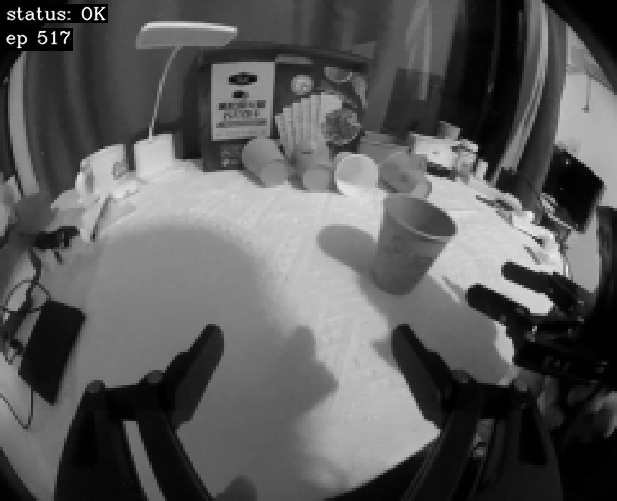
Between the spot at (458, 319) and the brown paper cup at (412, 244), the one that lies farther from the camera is the spot at (458, 319).
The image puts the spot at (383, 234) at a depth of 8.1 in.
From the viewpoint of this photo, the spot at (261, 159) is 13.9 in away.
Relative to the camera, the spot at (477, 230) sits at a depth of 14.1 in.
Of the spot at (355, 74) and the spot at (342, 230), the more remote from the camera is the spot at (355, 74).
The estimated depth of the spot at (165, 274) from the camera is 8.6 in.
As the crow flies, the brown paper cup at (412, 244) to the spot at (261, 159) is 11.0 in.
